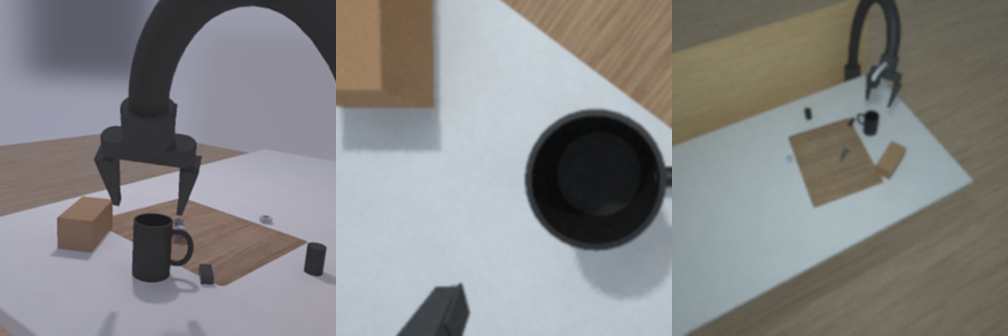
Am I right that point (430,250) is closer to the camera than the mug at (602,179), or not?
no
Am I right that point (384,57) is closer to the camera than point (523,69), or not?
yes
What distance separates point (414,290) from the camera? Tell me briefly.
The depth is 11.5 inches.
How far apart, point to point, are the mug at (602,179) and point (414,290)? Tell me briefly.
About 6.5 inches.
